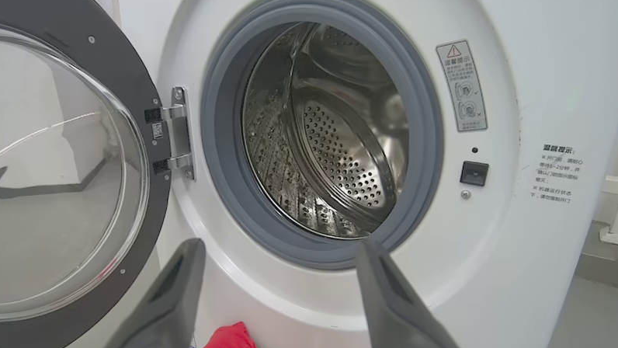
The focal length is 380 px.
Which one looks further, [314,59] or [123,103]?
[314,59]

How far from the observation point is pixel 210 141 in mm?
530

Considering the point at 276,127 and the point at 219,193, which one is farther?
the point at 276,127

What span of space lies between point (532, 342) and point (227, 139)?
16.86 inches

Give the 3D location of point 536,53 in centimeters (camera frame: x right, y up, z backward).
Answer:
(17.0, 9.1, -30.9)

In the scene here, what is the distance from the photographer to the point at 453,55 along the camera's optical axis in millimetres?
352

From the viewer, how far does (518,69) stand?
317 millimetres

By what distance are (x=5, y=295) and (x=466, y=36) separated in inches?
20.59

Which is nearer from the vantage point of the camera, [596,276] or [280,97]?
[280,97]

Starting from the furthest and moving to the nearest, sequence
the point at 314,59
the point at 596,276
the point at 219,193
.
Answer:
the point at 596,276 > the point at 314,59 > the point at 219,193

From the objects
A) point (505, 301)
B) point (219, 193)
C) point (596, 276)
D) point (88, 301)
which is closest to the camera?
point (505, 301)

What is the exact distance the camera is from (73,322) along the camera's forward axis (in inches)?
17.22

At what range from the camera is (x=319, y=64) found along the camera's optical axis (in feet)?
2.453

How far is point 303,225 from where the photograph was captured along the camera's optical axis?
1.923 ft

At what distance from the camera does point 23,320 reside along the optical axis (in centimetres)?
38.7

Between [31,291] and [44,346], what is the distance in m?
0.070

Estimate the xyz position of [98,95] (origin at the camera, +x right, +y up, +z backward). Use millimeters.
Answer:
(-251, 95, -434)

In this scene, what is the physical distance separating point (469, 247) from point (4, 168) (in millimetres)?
481

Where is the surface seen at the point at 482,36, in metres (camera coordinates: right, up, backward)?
(0.141, 0.113, -0.333)

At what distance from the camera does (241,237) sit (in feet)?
1.840

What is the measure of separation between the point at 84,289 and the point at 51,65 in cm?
26.8

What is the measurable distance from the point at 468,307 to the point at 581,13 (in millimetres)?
268

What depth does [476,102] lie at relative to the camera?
0.353m
